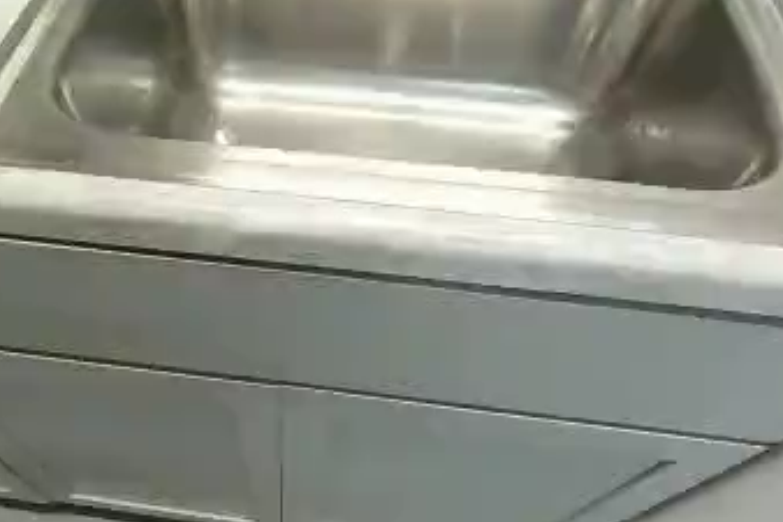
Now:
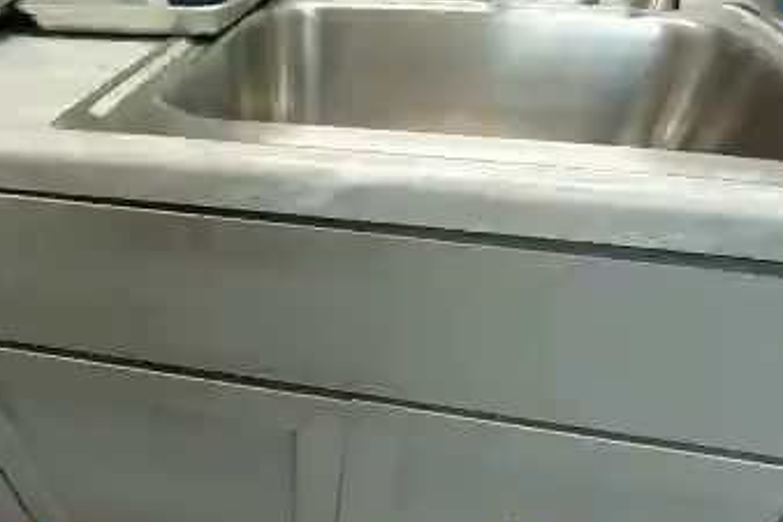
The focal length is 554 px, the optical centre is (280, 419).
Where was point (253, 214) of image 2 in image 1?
[164, 251]
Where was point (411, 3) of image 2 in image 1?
out of view
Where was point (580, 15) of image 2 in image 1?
out of view
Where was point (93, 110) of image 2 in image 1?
out of view
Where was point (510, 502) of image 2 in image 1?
[432, 451]
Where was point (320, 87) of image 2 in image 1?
out of view
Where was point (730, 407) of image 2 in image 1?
[615, 395]
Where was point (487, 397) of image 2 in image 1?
[404, 386]
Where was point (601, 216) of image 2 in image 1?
[495, 266]
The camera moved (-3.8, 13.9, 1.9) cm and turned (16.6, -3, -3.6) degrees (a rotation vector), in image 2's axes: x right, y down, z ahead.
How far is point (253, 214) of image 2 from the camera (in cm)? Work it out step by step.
Same point in image 1: (164, 251)
Lens distortion: small
With the camera's turn undone = (164, 251) rotated by (-16.6, 3, 3.6) degrees = (204, 411)
Shift in y = 411 - 214 = 197 px
Pixels from centre = 411 - 419 = -8 px
Depth = (focal length × move down - pixels from centre × move ahead) / shift = (554 × 13.9 - (-8) × 1.9) / 197 = (7700.6 - (-15.2)) / 197 = 7715.8 / 197 = 39.2 cm
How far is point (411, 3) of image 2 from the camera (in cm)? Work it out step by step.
Same point in image 1: out of view, so can't triangulate
Depth ≈ 67.0 cm
